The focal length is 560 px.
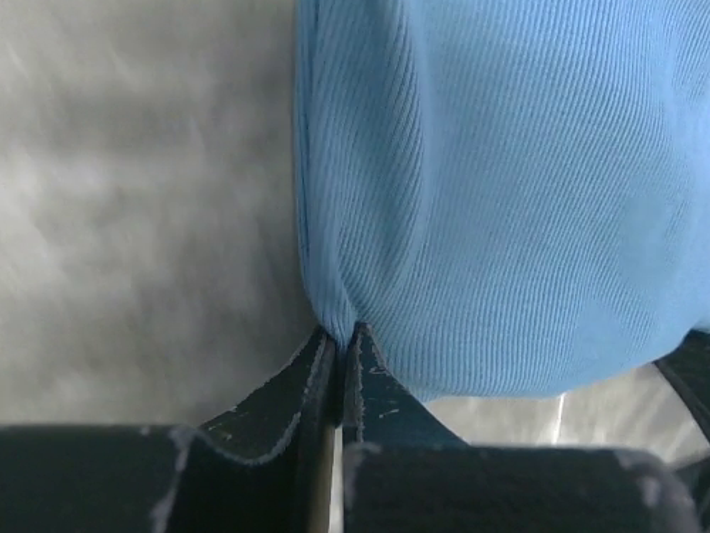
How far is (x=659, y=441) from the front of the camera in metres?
0.292

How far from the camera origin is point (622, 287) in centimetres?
18.4

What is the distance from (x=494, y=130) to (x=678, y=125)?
7.1 cm

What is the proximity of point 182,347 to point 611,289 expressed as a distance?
13.6 cm

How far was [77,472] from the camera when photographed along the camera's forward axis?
0.032m

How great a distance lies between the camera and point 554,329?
0.574ft

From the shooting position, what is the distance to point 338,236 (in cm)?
13.7

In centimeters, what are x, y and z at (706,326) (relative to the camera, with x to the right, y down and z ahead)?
(14.3, 2.4, 22.2)

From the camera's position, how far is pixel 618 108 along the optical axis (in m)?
0.158

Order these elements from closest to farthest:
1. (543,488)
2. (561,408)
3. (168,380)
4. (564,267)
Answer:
(543,488) < (168,380) < (564,267) < (561,408)

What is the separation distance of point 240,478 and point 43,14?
9.0 centimetres

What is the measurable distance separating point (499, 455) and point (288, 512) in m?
0.034

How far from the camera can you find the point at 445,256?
0.503 feet

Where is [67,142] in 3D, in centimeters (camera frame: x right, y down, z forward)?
(-5.4, -2.3, 10.5)

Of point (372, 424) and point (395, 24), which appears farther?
point (395, 24)

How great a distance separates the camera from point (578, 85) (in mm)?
150

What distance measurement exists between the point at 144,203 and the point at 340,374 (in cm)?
5.4

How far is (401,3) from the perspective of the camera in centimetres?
12.1

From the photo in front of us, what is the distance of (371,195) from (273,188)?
0.080 feet

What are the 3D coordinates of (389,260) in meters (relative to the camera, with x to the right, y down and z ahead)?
(0.009, -0.001, 0.144)

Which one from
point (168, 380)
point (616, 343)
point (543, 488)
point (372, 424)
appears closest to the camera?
point (543, 488)

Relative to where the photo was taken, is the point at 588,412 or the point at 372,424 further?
the point at 588,412

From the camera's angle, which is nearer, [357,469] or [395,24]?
[357,469]
